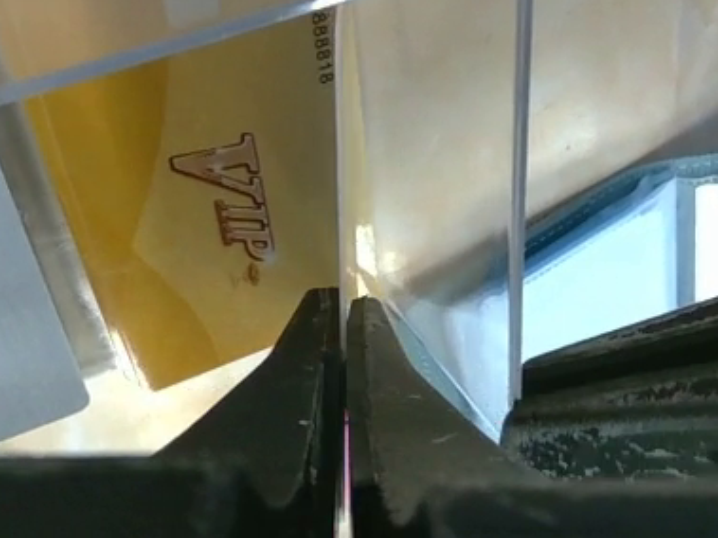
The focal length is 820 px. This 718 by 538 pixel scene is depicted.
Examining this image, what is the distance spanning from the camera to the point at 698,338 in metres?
0.117

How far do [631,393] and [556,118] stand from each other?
9.4 centimetres

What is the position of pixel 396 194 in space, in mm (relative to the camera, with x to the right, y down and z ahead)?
(8, -17, 185)

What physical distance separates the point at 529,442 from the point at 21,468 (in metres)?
0.104

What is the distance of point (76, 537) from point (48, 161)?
0.363ft

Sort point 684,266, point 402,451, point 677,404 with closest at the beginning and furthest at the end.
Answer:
point 402,451 < point 677,404 < point 684,266

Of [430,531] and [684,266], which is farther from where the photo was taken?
[684,266]

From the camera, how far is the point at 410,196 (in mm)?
186

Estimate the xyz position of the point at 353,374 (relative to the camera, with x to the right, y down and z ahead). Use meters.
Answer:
(-0.001, 0.013, 0.105)

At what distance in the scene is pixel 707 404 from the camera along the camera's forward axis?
107mm

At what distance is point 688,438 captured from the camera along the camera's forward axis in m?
0.109

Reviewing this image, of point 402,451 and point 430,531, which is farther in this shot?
point 402,451

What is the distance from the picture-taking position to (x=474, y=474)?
78 millimetres

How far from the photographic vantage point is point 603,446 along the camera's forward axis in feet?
0.392

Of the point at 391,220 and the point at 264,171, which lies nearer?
the point at 264,171

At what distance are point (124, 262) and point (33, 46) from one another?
40 mm

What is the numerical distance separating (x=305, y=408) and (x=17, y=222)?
76mm

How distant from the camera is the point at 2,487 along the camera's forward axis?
3.3cm

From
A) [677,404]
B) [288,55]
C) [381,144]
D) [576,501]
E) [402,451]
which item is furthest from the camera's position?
[381,144]

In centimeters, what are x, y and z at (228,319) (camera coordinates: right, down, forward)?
(-2.5, 0.9, 15.6)

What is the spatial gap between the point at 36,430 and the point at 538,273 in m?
0.122

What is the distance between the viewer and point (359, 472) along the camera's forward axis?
2.92 inches

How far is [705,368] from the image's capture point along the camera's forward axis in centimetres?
11.4
